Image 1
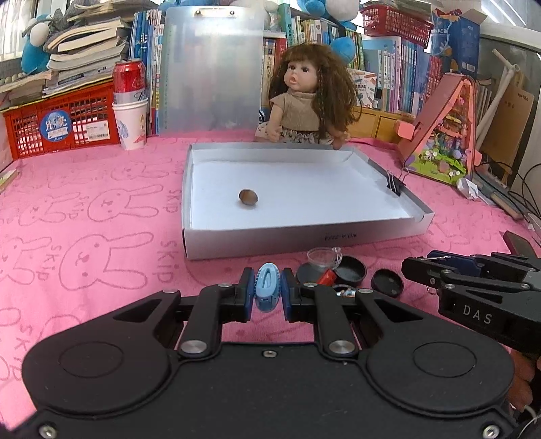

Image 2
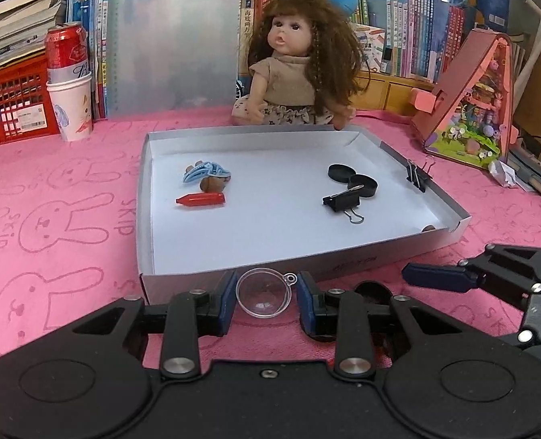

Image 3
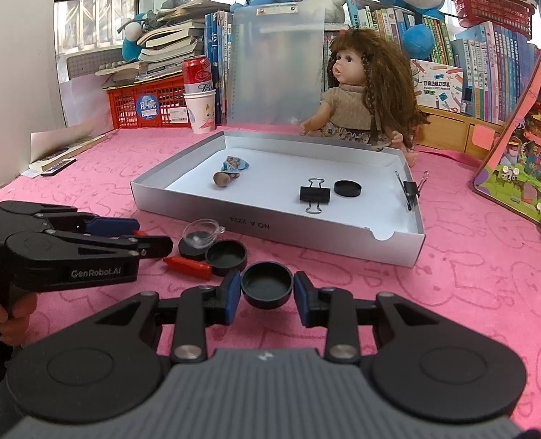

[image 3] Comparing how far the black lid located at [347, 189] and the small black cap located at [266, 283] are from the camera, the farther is the black lid.
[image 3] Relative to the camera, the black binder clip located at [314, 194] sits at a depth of 28.7 centimeters.
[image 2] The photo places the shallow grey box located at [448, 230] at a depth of 24.4 centimeters.
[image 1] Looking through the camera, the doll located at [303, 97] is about 45.8 centimeters away.
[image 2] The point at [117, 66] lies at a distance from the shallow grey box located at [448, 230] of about 52.0 centimeters.
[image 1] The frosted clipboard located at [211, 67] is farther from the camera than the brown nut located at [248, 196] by 17.7 centimeters.
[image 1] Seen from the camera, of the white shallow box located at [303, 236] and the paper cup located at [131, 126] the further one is the paper cup.
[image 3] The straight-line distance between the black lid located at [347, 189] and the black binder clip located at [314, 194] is 4.7 centimeters.
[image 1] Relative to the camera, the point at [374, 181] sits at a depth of 39.3 centimeters.
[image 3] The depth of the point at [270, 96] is 55.9 centimeters.
